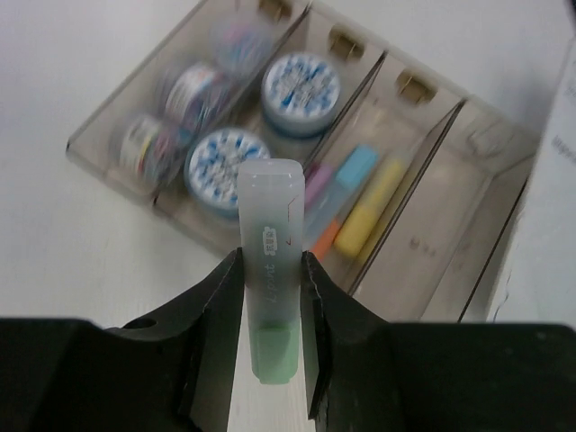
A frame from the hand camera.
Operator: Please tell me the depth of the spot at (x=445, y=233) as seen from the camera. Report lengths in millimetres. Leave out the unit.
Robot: 334
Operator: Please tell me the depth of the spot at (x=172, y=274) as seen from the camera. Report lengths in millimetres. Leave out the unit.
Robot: 302
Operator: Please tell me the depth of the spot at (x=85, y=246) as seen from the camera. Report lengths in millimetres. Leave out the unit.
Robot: 301
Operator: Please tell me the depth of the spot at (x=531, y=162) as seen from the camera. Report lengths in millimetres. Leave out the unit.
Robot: 304
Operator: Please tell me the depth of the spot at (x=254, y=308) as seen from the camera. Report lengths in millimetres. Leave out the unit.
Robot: 149
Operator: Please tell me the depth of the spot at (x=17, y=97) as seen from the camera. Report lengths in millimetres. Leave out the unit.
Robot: 329
